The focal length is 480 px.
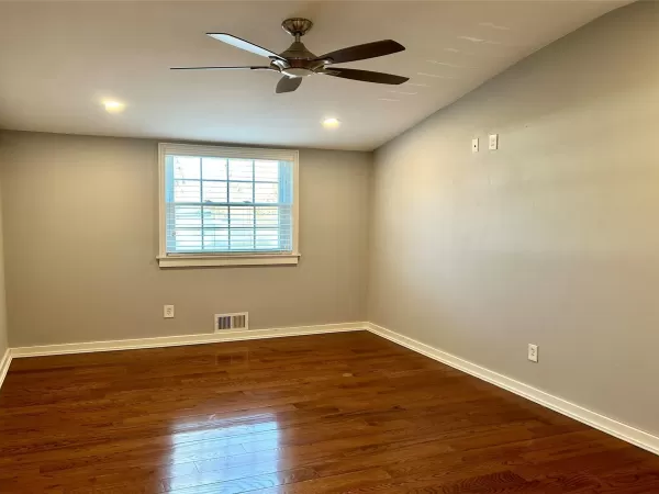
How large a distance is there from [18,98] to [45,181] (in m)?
1.11

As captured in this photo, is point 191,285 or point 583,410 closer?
point 583,410

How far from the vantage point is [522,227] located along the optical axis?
326 centimetres

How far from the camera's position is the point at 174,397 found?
10.8ft

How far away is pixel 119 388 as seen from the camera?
11.4 ft

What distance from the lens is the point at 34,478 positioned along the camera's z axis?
2.21 m

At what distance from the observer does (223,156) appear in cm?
494

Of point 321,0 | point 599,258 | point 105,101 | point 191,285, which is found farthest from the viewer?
point 191,285

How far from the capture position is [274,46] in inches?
107

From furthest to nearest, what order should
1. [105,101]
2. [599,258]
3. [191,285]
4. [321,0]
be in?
[191,285] > [105,101] > [599,258] > [321,0]

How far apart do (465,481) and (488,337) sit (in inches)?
62.3

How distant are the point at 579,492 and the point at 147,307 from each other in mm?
3967

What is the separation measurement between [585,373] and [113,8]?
3.18 metres

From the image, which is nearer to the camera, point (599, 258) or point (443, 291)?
point (599, 258)

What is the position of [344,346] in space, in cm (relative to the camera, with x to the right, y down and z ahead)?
(15, 98, 474)

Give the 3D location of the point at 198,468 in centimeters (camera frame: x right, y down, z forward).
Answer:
(-63, 106, 230)

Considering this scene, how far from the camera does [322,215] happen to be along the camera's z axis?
5.34 metres

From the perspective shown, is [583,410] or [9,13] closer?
[9,13]

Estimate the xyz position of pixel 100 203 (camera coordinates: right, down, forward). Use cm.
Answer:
(-216, -41, 456)

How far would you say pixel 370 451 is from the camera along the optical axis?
248 cm

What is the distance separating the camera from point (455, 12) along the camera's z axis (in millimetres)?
2381

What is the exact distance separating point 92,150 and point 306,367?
283 cm

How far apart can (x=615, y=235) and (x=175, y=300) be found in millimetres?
3877
